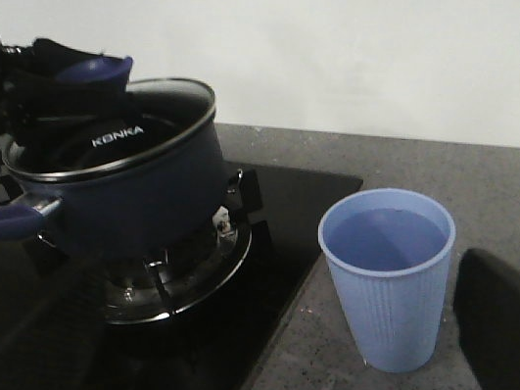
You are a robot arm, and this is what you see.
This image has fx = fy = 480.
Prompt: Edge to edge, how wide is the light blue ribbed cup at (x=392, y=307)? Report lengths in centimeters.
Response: 7.0 centimeters.

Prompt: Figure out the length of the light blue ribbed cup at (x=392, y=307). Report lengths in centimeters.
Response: 11.7 centimeters.

